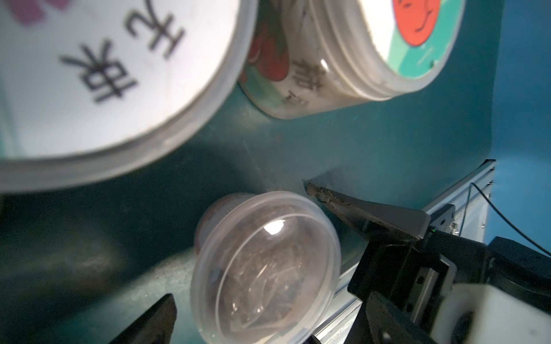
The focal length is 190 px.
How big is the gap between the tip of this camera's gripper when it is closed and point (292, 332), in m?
0.033

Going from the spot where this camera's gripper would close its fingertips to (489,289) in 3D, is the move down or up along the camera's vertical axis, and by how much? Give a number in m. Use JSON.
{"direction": "up", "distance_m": 0.016}

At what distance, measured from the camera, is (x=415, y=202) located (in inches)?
10.84

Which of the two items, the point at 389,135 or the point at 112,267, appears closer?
the point at 112,267

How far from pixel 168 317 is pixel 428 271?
0.557ft

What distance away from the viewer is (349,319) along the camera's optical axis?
0.237 metres

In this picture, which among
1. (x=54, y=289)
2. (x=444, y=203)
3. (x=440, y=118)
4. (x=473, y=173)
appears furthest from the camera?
(x=473, y=173)

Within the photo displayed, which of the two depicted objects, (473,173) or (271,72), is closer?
(271,72)

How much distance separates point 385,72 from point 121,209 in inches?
5.51

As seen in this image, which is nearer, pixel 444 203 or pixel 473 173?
pixel 444 203

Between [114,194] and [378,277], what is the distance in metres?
0.205

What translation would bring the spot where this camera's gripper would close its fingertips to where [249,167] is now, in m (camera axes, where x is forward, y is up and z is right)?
(0.046, 0.062, -0.017)

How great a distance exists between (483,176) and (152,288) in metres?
0.568

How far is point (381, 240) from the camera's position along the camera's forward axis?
0.570 feet

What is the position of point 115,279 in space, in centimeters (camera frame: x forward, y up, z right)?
(11.2, -5.1, -9.1)

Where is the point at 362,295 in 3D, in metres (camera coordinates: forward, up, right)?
(0.174, -0.093, 0.081)

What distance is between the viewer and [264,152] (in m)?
0.145

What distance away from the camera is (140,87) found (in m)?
0.037

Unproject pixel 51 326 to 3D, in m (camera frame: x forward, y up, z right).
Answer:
(0.101, -0.069, -0.117)

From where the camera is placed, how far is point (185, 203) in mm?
124

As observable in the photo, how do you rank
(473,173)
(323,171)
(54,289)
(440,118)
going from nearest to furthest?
(54,289) → (323,171) → (440,118) → (473,173)

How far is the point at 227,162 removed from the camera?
5.22 inches

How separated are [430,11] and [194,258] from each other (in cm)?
16.7

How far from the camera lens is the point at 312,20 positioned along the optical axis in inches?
2.38

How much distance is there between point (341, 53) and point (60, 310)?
0.568ft

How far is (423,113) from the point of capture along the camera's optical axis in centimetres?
24.6

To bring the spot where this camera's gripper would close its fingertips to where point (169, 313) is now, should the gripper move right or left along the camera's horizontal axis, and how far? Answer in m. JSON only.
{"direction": "left", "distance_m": 0.048}
